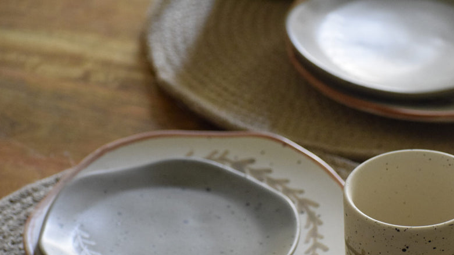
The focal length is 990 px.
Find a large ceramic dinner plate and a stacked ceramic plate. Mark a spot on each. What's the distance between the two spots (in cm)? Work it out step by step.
Large ceramic dinner plate: at (255, 164), depth ≈ 73.0 cm
Stacked ceramic plate: at (193, 230), depth ≈ 66.8 cm
Offset in the image plane ≈ 6.1 cm
Depth offset = 73.0 - 66.8 = 6.2 cm
Straight-line distance = √(offset in the image plane² + depth offset²) = √(6.1² + 6.2²) = 8.7 cm
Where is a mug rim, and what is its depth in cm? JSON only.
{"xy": [414, 150], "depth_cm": 59.8}
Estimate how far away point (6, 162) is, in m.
0.795
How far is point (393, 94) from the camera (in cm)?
75.8
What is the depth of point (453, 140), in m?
0.766
